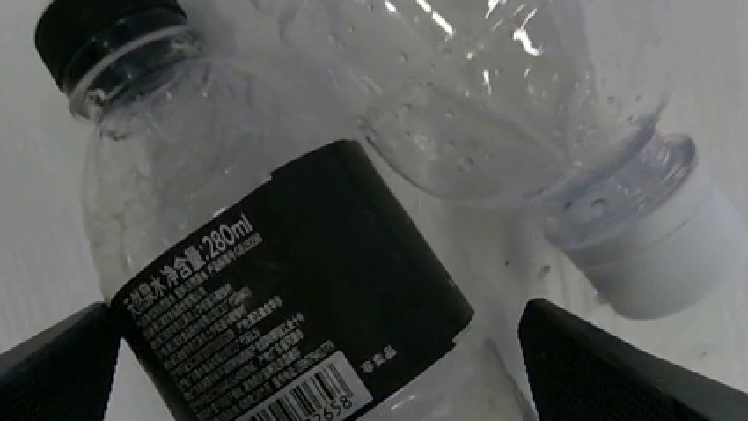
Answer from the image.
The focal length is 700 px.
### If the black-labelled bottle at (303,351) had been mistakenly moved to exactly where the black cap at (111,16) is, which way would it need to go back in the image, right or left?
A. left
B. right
B

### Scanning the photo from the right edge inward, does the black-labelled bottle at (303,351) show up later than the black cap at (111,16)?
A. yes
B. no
B

